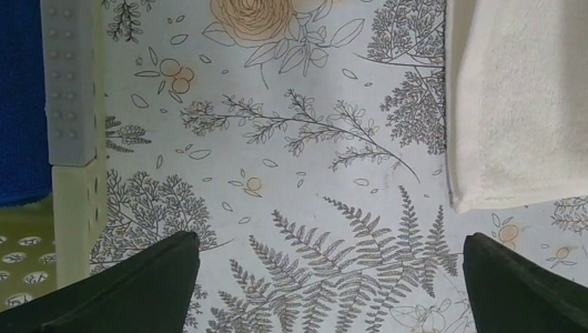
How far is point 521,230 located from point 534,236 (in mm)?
10

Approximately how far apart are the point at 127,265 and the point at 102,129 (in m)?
0.134

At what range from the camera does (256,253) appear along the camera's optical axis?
0.887 ft

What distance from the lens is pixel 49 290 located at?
197 millimetres

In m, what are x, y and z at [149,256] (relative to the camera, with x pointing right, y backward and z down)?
(-0.035, -0.119, 0.022)

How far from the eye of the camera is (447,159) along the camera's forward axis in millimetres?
263

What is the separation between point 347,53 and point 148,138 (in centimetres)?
10.9

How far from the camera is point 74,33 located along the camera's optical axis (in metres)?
0.154

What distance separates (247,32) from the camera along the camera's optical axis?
0.237m

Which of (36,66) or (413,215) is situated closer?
(36,66)

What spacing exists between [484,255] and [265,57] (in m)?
0.156

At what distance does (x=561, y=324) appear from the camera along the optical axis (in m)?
0.079

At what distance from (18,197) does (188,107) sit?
0.278ft

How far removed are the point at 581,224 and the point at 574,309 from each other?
0.793ft

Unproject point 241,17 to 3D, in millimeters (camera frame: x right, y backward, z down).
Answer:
(-25, -234, -72)

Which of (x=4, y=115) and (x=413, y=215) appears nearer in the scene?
(x=4, y=115)

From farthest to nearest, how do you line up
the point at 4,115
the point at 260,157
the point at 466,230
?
the point at 466,230
the point at 260,157
the point at 4,115

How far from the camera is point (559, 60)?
0.251 metres

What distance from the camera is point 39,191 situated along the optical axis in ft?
0.652

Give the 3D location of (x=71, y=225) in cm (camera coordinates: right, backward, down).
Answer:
(-7.7, -17.2, 2.1)

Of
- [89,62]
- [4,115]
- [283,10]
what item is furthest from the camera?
[283,10]

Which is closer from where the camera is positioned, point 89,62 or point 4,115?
point 89,62

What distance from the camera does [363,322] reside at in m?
0.289
